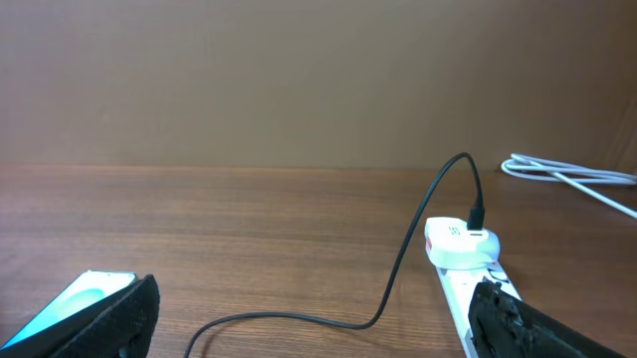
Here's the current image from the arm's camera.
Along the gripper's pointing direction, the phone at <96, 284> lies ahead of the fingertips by 194 millimetres.
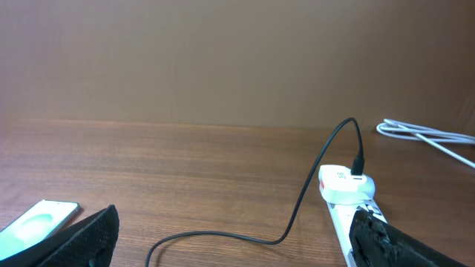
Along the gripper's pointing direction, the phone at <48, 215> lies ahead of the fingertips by 185 millimetres.
